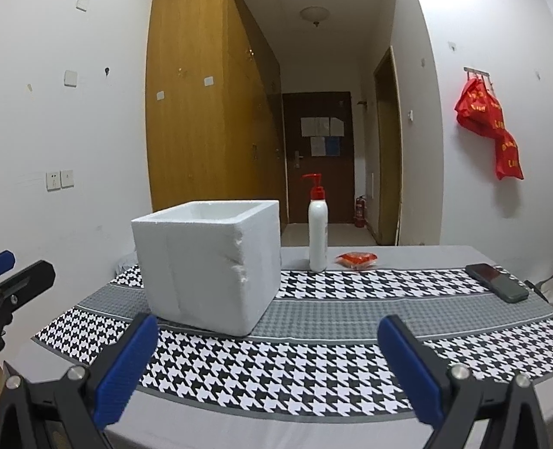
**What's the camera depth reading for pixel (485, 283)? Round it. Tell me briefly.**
Around 0.4 meters.

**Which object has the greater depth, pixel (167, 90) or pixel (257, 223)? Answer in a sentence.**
It would be pixel (167, 90).

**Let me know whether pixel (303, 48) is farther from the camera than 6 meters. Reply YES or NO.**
NO.

